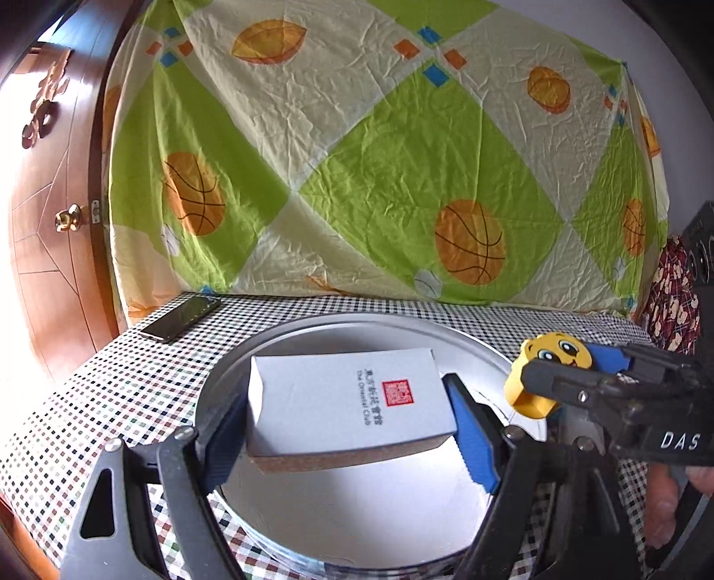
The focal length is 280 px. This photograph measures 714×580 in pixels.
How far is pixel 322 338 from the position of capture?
0.309m

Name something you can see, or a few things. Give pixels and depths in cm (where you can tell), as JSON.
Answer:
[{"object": "white box", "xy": [348, 406], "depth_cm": 9.2}, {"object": "checkered cloth", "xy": [134, 388], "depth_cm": 23.5}, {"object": "yellow block", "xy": [533, 403], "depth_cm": 12.4}, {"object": "wooden door", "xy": [45, 223]}, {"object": "basketball-print sheet", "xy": [379, 156], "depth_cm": 39.6}, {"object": "black phone", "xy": [181, 318], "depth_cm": 39.4}]

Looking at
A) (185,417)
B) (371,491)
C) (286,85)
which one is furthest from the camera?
(286,85)

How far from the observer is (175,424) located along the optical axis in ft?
0.671

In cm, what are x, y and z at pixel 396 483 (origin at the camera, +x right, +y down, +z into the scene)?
(3.6, 13.6, 17.4)

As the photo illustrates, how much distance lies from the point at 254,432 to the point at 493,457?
7.7cm

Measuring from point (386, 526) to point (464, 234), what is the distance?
448mm

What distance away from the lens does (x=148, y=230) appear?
445mm

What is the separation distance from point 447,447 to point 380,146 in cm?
42.4

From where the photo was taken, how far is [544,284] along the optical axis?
483 millimetres

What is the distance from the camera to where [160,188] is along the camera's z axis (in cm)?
40.0

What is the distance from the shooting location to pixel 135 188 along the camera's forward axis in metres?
0.392

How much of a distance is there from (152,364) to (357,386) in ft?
1.051

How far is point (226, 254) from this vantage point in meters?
0.456

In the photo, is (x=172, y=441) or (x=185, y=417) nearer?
(x=172, y=441)

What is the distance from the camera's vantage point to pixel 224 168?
0.402 metres

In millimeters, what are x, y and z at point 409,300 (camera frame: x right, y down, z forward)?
(119, -9, 527)

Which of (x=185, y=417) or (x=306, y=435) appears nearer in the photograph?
(x=306, y=435)
